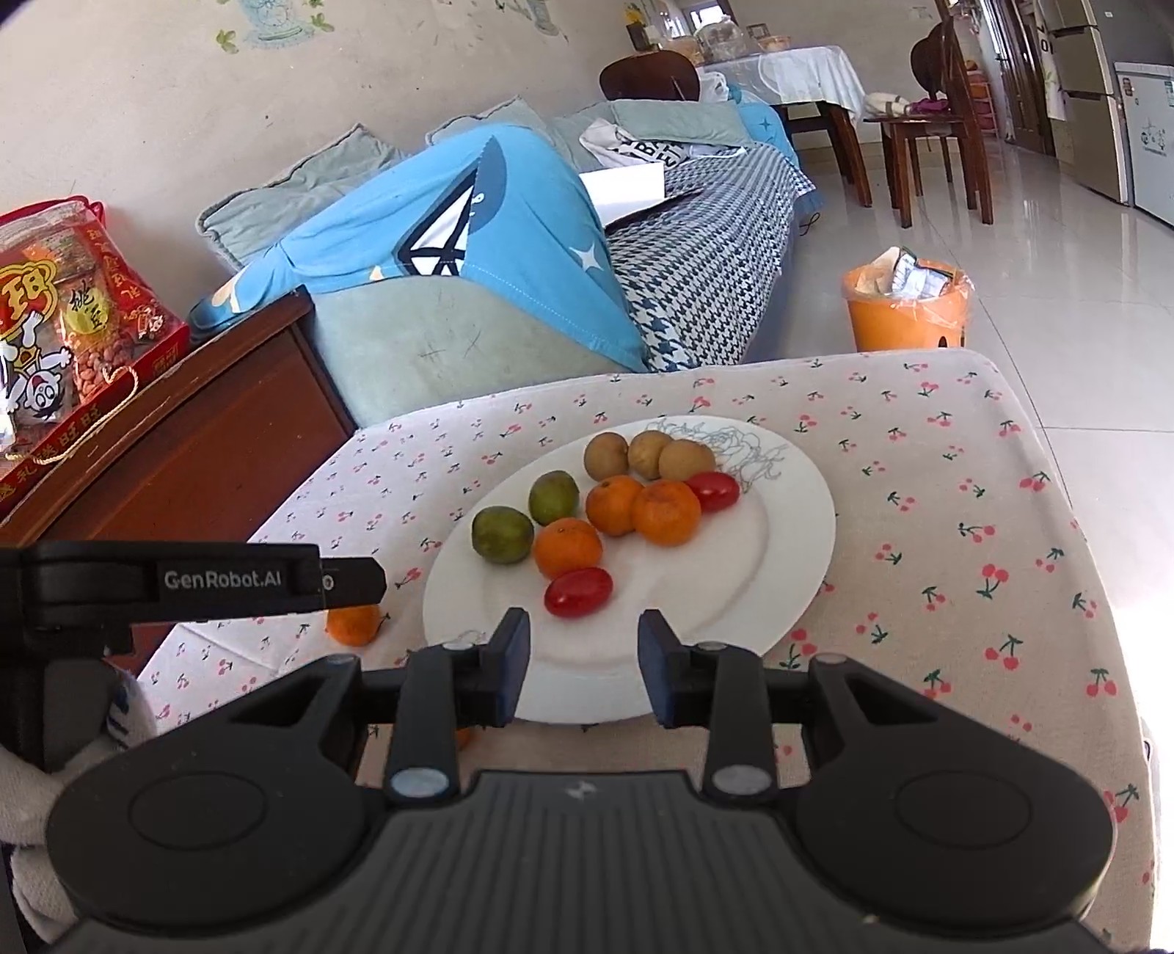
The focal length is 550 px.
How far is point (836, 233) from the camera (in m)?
1.70
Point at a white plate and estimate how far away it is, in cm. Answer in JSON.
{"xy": [739, 584], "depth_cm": 21.9}
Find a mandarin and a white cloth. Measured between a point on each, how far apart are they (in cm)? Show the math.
Mandarin: at (569, 544), depth ≈ 24.7 cm
White cloth: at (808, 74), depth ≈ 159.9 cm
Gap across the image ≈ 198.4 cm
Depth gap = 159.9 - 24.7 = 135.2 cm
Straight-line distance = √(gap across the image² + depth gap²) = √(198.4² + 135.2²) = 240.1 cm
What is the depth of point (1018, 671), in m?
0.14
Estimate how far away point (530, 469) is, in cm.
34.1
